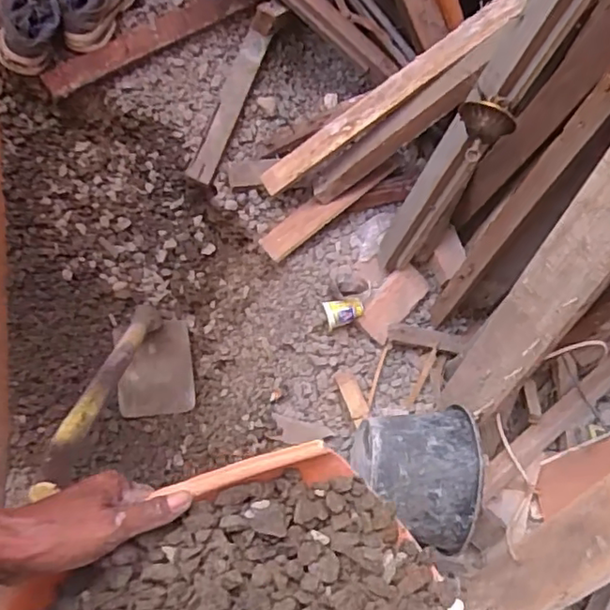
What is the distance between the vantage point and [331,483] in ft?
1.772

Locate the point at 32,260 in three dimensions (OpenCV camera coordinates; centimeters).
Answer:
(-58.4, -9.7, 134.1)

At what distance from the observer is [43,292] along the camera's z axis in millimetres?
1354

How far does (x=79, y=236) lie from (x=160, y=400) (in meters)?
0.413

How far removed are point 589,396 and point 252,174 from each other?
3.022 feet

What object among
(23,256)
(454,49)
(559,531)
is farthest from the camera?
(23,256)

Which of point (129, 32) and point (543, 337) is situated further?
point (129, 32)

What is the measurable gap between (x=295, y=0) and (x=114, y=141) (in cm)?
50.7

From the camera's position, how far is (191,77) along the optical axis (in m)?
1.373

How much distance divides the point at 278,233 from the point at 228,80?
380 mm

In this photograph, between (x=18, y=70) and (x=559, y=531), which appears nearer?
(x=559, y=531)

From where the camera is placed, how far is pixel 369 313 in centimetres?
133.9

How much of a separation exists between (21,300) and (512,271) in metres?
1.044

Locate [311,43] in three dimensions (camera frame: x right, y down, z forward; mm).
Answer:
(16, -639, 1454)

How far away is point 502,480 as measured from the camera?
129.9 centimetres

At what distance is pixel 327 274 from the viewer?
1.332m

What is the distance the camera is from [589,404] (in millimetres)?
1344

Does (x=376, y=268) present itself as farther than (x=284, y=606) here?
Yes

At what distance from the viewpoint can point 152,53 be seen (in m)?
1.342

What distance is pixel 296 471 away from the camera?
1.771 feet

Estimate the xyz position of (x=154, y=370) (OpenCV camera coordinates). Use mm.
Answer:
(-349, 151, 1445)

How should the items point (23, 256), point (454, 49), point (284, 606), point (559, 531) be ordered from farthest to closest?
point (23, 256) → point (454, 49) → point (559, 531) → point (284, 606)

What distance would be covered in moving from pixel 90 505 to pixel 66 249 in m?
1.001
